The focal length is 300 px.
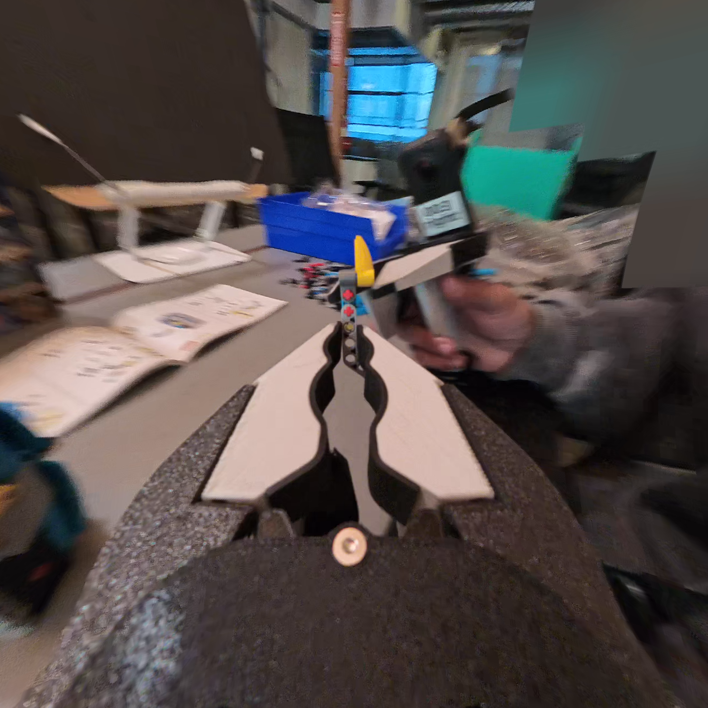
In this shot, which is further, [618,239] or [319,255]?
[618,239]

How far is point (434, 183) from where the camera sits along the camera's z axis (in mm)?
253

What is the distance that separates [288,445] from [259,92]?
71.2 centimetres

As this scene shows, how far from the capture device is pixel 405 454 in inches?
2.85

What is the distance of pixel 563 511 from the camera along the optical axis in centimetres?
6.1

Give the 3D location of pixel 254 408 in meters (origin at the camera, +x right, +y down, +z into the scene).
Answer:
(-0.029, 0.016, 0.086)

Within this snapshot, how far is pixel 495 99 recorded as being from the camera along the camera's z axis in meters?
1.36

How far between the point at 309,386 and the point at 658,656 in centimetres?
23.9

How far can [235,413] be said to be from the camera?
8.3 cm

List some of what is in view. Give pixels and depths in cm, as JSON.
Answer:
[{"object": "grey table", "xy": [172, 421], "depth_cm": 26.0}, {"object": "blue bin", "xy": [325, 229], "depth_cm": 61.0}, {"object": "small brick assembly", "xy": [354, 295], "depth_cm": 14.2}, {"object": "open instruction booklet", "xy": [145, 341], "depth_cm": 34.3}, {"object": "white stand", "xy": [128, 227], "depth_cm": 49.2}]

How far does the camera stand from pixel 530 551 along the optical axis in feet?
0.18

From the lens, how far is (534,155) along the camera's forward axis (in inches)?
46.03

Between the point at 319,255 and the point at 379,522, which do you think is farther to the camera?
the point at 319,255

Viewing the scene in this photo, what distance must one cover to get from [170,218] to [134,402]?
3522mm

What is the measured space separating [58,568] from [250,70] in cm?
72.7

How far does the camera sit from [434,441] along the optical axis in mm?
76

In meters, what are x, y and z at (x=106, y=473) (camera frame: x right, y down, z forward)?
(-0.181, 0.087, 0.217)
